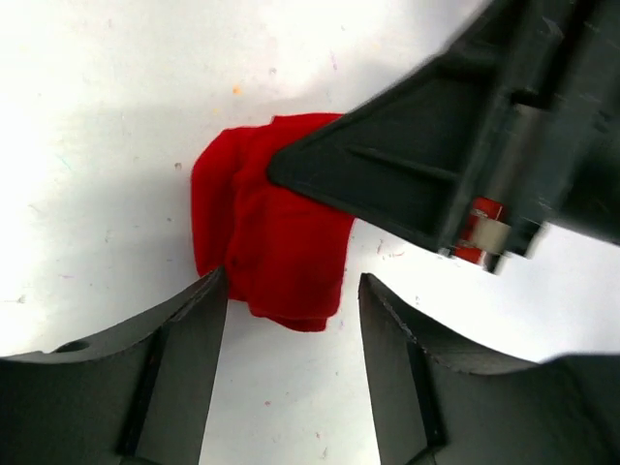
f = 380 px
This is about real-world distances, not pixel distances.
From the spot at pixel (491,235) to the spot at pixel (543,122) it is 34 millimetres.
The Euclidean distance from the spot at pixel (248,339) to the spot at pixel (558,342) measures 342 millimetres.
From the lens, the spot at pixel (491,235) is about 108 millimetres away.
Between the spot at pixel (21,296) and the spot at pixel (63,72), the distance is 82 millimetres.
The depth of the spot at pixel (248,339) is 186 millimetres.
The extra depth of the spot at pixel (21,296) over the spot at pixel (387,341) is 39 millimetres.
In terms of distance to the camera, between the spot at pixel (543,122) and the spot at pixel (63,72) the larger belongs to the spot at pixel (63,72).
